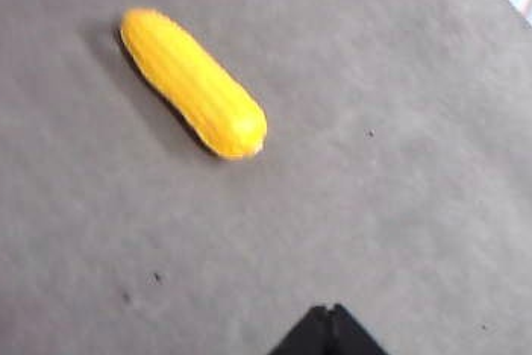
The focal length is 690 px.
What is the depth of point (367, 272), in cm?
52.6
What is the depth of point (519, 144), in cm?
72.0
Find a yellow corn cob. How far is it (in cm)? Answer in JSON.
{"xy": [222, 113], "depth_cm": 47.4}
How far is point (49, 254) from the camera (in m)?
0.411
